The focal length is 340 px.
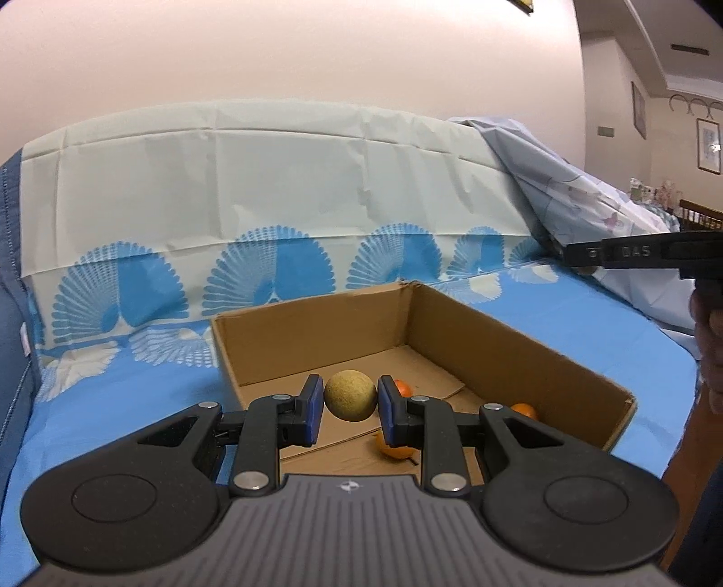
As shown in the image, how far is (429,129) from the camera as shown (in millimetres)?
775

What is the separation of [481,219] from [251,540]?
0.976 metres

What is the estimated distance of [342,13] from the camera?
680 mm

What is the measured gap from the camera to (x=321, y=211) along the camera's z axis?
664 millimetres

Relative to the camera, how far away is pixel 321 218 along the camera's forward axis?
26.29 inches

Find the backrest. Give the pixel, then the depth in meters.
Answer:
[270,180], 0.601 meters

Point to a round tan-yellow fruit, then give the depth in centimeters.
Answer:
[350, 401], 13.4 centimeters

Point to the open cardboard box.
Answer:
(519,352)

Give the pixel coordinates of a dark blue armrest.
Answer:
(9, 270)

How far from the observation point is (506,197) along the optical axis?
942mm

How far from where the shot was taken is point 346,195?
27.10 inches

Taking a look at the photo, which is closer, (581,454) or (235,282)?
(581,454)

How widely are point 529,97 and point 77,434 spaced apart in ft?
5.878

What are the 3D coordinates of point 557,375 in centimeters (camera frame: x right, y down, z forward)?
(21.0, 7.5, 29.2)

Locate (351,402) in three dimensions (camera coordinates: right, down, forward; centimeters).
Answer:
(0.0, 4.1, 13.4)

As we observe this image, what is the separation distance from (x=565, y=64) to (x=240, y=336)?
212.7cm

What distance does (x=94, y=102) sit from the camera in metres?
0.477

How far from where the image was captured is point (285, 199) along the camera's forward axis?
0.623 metres

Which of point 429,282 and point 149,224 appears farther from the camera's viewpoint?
point 429,282

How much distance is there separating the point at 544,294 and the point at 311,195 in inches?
24.91

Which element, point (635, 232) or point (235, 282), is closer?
point (235, 282)
